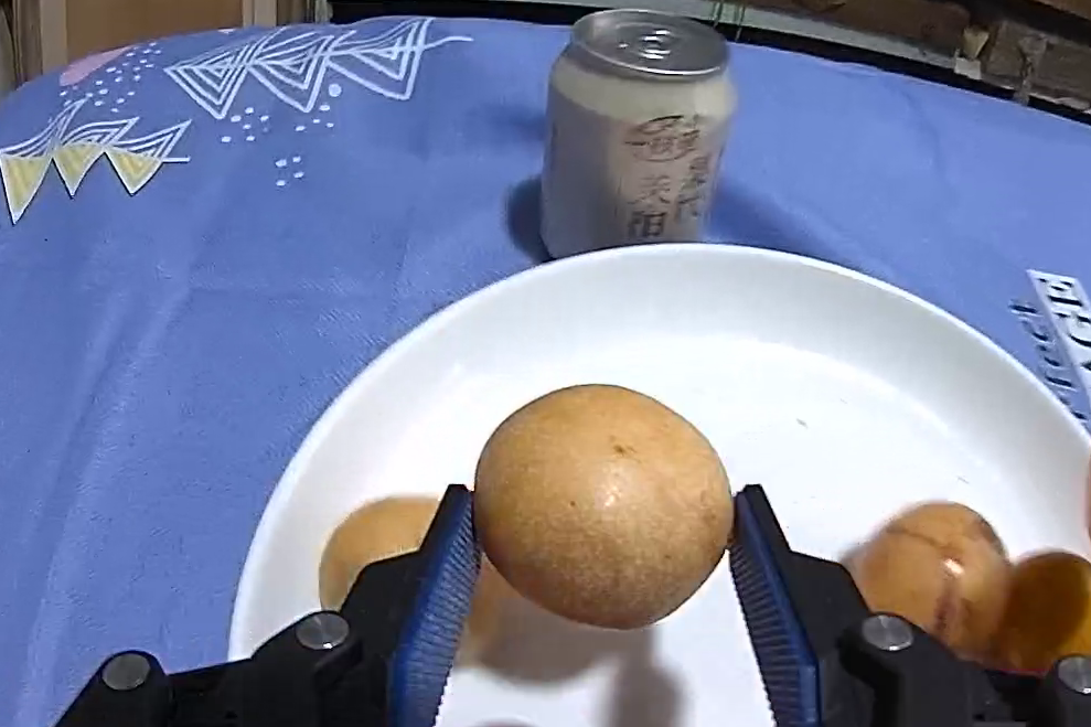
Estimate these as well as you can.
Prompt: If one arm comes in from the left edge of the photo and another from the right, which arm is nearer to the white plate near (778, 317), right or left?
Response: Right

Prompt: If the camera had to dodge the white plate near (778, 317), which way should it dodge, left or right?
Response: Left

